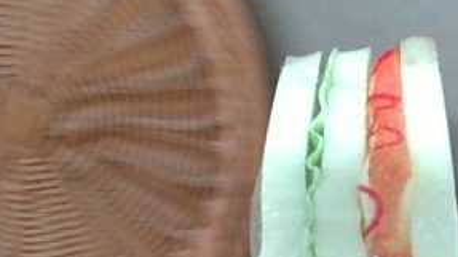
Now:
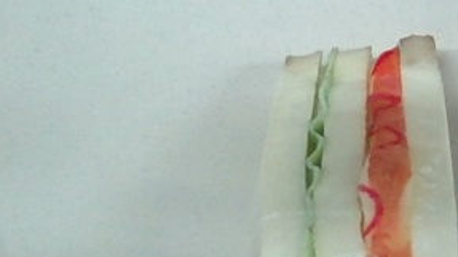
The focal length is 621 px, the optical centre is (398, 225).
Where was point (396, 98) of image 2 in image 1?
moved
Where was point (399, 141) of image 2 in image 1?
moved
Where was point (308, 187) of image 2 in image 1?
moved
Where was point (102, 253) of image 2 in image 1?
out of view
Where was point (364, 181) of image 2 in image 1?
moved
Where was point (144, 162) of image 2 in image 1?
out of view
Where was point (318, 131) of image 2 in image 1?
moved
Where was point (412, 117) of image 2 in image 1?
moved
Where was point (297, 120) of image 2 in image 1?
moved
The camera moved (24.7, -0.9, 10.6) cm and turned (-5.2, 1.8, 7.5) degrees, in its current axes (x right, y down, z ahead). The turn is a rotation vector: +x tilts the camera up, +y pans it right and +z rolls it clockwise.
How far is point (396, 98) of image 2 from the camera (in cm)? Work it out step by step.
Match in image 1: it moved, so can't triangulate
Estimated depth ≈ 16.6 cm
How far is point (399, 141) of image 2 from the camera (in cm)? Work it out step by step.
Match in image 1: it moved, so can't triangulate
Estimated depth ≈ 15.6 cm
